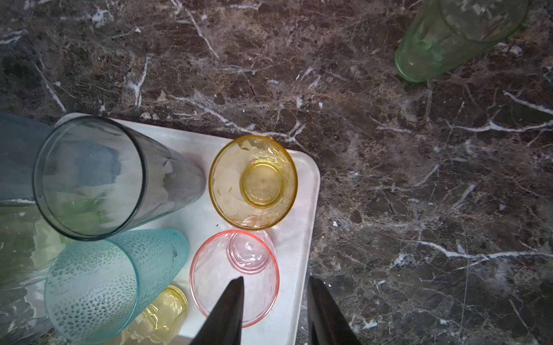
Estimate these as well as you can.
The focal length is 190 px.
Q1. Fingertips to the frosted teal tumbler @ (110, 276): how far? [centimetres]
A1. Right now, the frosted teal tumbler @ (110, 276) is 21.6 cm from the gripper tips.

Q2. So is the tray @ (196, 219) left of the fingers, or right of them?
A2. Relative to the end effector, the tray @ (196, 219) falls on the left.

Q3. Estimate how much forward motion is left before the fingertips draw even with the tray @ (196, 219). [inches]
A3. The approach depth from the fingertips to the tray @ (196, 219) is about 6.2 in.

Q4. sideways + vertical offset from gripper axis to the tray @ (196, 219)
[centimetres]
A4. The in-plane displacement from the gripper axis to the tray @ (196, 219) amounts to 11.1 cm to the left and 8.5 cm down.

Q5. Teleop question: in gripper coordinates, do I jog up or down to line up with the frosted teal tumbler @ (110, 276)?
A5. For pointing at the frosted teal tumbler @ (110, 276), the required vertical shift in the gripper's own frame is down.

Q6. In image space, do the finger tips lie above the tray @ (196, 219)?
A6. No.

